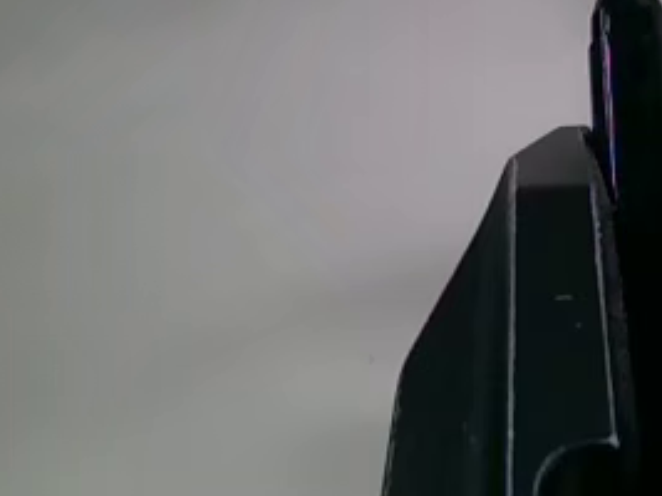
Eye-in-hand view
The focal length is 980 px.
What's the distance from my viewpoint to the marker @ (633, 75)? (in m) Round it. It's roughly 0.09 meters from the lens.
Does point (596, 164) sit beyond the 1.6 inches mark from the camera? Yep
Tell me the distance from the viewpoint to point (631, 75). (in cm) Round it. The camera is 9 centimeters from point (631, 75).
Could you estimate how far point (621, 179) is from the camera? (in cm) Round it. Maybe 9 centimeters.
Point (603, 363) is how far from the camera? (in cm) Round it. Its depth is about 6 centimeters.
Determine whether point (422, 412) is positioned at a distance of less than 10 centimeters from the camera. Yep
